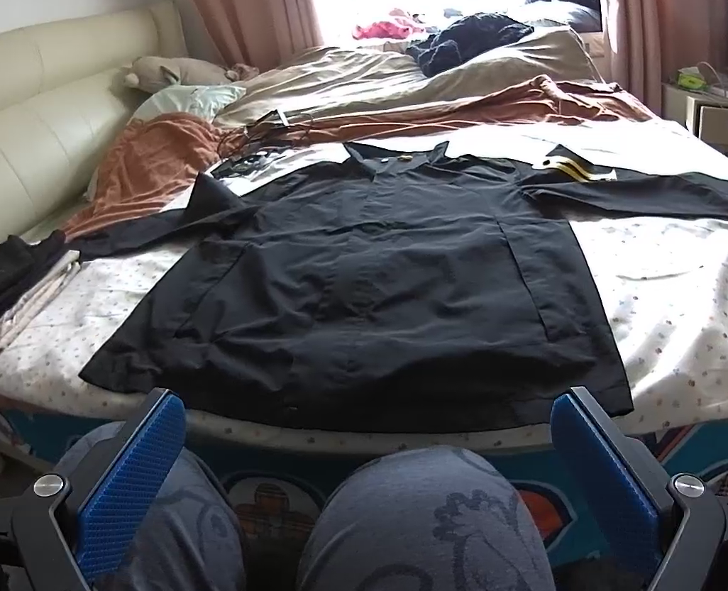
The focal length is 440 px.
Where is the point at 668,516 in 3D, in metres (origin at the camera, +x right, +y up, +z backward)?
(0.056, -0.042, -0.059)

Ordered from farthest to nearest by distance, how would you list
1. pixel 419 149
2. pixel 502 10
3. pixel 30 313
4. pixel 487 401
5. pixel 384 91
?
pixel 502 10 → pixel 384 91 → pixel 419 149 → pixel 30 313 → pixel 487 401

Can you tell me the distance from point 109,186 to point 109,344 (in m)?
0.808

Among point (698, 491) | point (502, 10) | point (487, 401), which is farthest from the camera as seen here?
point (502, 10)

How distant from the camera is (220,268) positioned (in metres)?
0.603

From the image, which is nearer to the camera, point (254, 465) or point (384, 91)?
point (254, 465)

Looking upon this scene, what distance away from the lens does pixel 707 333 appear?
1.093 feet

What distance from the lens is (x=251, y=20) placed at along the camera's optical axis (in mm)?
1622

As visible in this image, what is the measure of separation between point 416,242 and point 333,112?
792 millimetres

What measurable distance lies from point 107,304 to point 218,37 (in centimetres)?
162.1

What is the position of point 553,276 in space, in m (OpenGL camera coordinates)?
(0.202, 0.018, -0.438)

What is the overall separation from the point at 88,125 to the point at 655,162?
1.612m

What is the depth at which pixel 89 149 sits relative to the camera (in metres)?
1.188

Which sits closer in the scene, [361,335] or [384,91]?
[361,335]

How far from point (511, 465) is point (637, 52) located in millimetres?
1781

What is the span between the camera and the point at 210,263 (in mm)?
616

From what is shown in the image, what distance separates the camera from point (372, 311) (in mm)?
467

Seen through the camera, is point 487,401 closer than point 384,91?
Yes

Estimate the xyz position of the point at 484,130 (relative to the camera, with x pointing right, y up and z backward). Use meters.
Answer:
(0.292, 0.393, -0.980)

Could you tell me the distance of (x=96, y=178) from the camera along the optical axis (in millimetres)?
1192

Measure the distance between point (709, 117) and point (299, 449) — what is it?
5.665 feet

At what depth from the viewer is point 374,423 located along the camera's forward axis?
360mm

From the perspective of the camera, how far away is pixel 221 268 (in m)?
0.600
